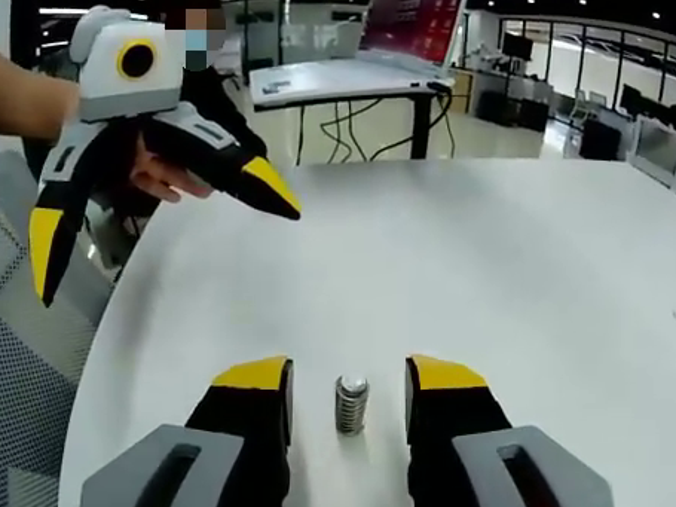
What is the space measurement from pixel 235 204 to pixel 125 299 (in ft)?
0.63

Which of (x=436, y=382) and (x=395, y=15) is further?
(x=395, y=15)

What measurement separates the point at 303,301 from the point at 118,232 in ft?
2.99

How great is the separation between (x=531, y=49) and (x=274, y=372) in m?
5.29

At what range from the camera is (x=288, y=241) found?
0.32 metres

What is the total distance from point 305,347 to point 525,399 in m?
0.16

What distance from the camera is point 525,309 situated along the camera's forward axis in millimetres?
238

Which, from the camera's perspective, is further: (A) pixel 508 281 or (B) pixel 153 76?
(A) pixel 508 281

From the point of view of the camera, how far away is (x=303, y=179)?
453 millimetres

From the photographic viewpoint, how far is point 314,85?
0.34m

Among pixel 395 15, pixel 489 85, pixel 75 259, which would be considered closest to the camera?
pixel 75 259

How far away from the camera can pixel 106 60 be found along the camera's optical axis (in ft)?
0.41

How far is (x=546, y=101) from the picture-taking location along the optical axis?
4052 millimetres

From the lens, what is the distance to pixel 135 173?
219 mm

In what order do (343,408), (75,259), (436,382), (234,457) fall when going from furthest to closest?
(75,259) → (343,408) → (436,382) → (234,457)

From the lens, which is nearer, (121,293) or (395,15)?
(121,293)

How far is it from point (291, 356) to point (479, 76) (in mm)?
5122

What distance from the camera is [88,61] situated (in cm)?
12.1

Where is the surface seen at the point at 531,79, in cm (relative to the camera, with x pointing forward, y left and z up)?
(394.2, -324.1, 280.2)

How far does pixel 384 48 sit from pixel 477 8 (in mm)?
6152

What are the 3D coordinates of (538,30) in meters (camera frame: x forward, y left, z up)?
(3.942, -3.847, 4.095)

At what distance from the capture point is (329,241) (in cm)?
32.4

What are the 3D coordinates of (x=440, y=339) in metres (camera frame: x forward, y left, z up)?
(0.221, -0.076, -0.065)
